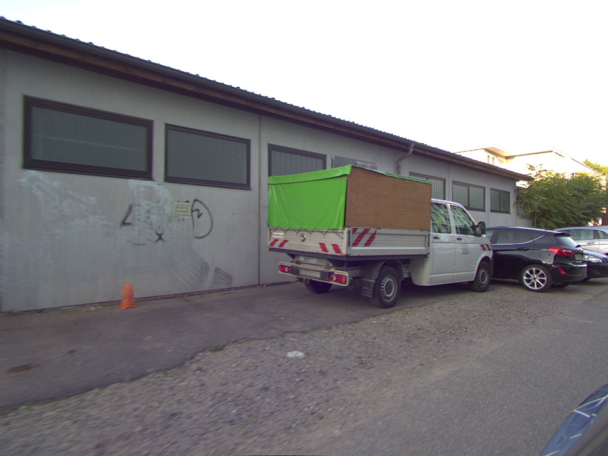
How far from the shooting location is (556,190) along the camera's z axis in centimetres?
1938

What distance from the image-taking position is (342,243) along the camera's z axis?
560 centimetres

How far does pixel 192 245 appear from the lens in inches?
277

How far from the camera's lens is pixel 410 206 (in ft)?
21.4

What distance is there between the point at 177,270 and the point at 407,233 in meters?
4.14

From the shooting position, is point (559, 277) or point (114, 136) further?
point (559, 277)

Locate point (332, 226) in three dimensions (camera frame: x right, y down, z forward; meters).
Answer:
(0.56, -0.03, 7.47)

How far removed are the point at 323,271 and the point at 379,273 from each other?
36.1 inches

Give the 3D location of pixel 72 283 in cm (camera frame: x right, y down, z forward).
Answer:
(-357, 82, 562)

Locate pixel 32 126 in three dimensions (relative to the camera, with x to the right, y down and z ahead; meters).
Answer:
(-3.96, -1.43, 5.28)

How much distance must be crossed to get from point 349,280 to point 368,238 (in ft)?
6.01

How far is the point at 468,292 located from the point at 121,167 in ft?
23.8

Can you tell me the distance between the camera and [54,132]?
5.47m

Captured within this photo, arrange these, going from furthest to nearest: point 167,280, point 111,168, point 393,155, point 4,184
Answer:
point 393,155, point 167,280, point 111,168, point 4,184

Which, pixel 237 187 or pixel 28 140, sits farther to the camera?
pixel 237 187

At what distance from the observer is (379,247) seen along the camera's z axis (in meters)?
5.94

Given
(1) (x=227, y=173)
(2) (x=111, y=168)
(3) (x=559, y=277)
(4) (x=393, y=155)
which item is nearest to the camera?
(2) (x=111, y=168)

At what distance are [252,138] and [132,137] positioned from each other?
100 inches

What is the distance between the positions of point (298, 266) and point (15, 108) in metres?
4.82

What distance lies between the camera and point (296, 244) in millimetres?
6438

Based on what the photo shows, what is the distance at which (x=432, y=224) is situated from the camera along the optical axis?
7140 millimetres

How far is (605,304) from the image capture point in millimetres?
7428

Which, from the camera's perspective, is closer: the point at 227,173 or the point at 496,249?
the point at 227,173
